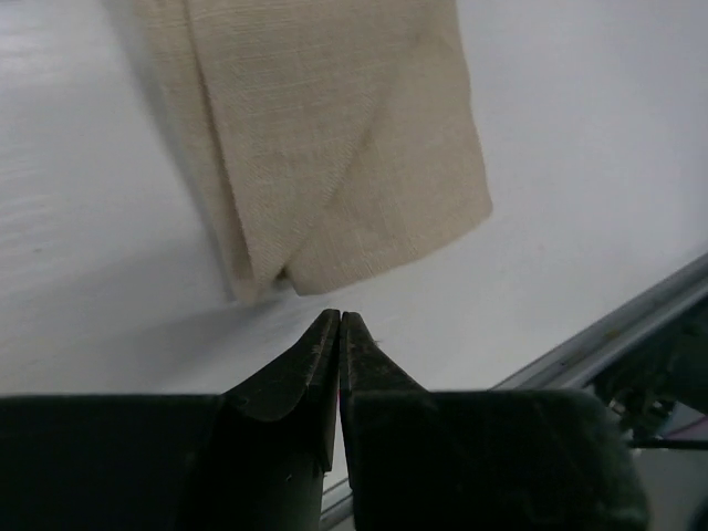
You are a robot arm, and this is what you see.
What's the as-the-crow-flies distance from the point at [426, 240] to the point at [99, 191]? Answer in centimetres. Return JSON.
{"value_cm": 11.1}
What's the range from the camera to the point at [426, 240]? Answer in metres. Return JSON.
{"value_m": 0.167}
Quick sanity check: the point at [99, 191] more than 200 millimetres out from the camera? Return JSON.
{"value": false}
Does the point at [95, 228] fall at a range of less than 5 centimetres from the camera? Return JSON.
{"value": false}
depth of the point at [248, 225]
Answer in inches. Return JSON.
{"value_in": 5.3}
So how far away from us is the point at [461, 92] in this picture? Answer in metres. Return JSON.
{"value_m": 0.168}
